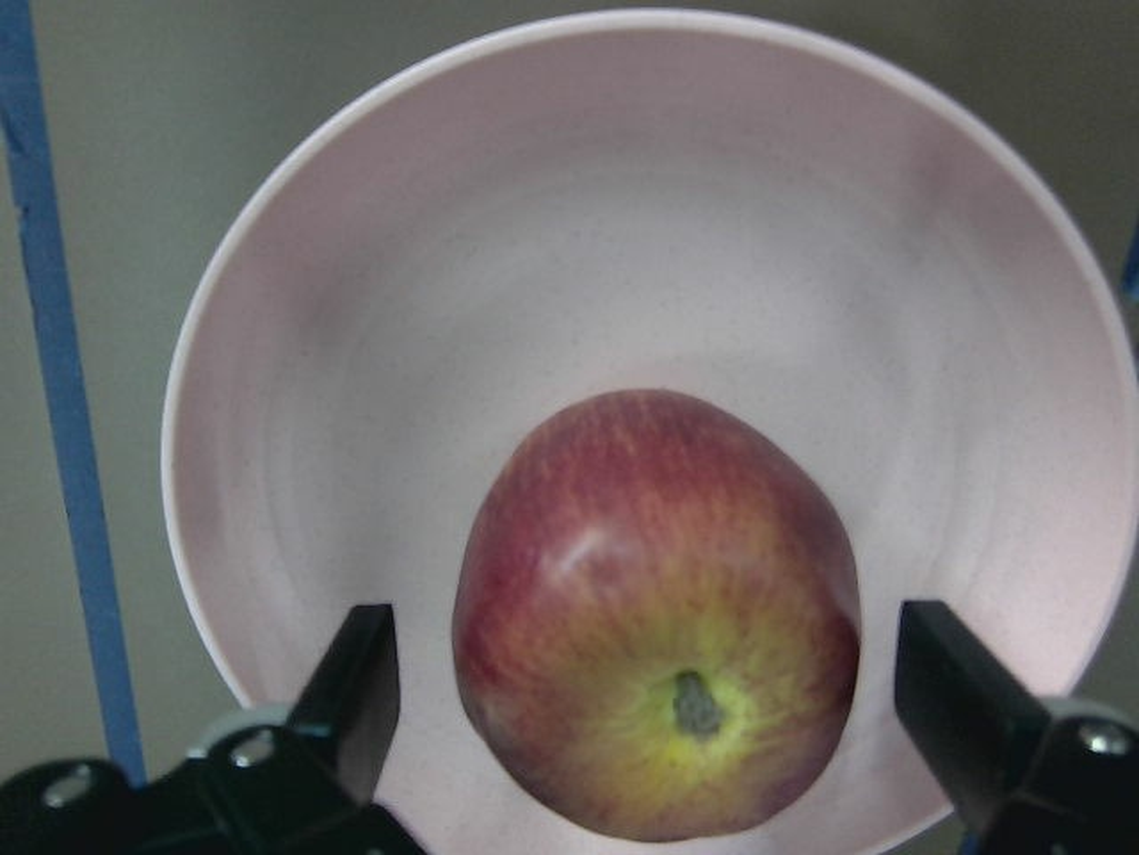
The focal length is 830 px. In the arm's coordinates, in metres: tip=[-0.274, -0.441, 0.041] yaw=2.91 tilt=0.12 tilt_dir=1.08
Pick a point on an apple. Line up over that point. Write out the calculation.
Apple: at (654, 627)
Going straight down, the gripper lands at: (643, 626)
Error right in the image ~ 0.000 m
Error up in the image ~ 0.021 m
Image right, in the arm's axes = (cos(yaw), sin(yaw)) = (cos(2.91), sin(2.91)) = (-0.973, 0.230)
Image up, in the arm's axes = (-sin(yaw), cos(yaw)) = (-0.230, -0.973)
Move = error right * image right + error up * image up = 0.000 * (-0.973, 0.230) + 0.021 * (-0.230, -0.973) = (-0.005, -0.020) m
Target = tip + move = (-0.274, -0.441) + (-0.005, -0.020) = (-0.279, -0.461) m
Length of the move = sqrt((-0.005)**2 + (-0.020)**2) = 0.021 m
Lined up before the move (within 0.02 m)? 0.021 >= 0.02, so no
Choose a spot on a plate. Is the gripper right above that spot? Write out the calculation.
Plate: at (725, 209)
Going straight down, the gripper lands at: (643, 626)
Error right in the image ~ 0.016 m
Error up in the image ~ 0.075 m
Image right, in the arm's axes = (cos(yaw), sin(yaw)) = (cos(2.91), sin(2.91)) = (-0.973, 0.230)
Image up, in the arm's axes = (-sin(yaw), cos(yaw)) = (-0.230, -0.973)
Move = error right * image right + error up * image up = 0.016 * (-0.973, 0.230) + 0.075 * (-0.230, -0.973) = (-0.033, -0.069) m
Target = tip + move = (-0.274, -0.441) + (-0.033, -0.069) = (-0.307, -0.510) m
Length of the move = sqrt((-0.033)**2 + (-0.069)**2) = 0.076 m
Lined up (within 0.02 m)? 0.076 >= 0.02, so no
